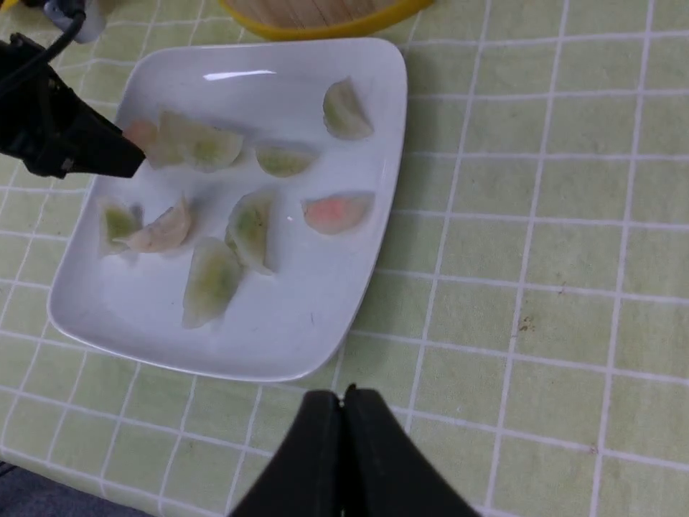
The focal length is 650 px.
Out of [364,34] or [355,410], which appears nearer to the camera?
[355,410]

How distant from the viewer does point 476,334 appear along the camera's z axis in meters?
0.360

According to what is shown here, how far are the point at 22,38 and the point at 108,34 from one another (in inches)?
9.43

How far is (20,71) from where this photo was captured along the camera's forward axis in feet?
1.119

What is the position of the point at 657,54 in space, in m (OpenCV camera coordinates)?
(0.178, -0.116, 0.382)

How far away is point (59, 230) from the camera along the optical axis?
0.506m

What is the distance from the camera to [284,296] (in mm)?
404

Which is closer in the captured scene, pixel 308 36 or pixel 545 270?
pixel 545 270

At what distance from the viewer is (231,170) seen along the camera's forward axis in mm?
458

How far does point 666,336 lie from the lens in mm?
325

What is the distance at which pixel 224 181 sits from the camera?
45.6cm

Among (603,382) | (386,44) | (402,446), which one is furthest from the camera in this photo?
(386,44)

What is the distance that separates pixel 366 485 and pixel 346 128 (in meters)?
0.367

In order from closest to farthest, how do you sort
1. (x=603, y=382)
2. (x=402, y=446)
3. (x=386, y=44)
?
(x=402, y=446), (x=603, y=382), (x=386, y=44)

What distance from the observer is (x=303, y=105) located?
45.8cm

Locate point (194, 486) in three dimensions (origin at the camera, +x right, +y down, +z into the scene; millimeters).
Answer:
(-90, 136, 383)

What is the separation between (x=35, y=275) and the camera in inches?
19.54

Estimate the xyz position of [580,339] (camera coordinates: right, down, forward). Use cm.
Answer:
(12.1, 4.2, 33.9)

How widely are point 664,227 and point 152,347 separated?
1.025 feet

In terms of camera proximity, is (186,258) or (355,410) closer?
(355,410)

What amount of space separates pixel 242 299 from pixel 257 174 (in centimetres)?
9.1

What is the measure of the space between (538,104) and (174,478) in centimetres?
31.4

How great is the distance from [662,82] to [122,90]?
1.337 ft
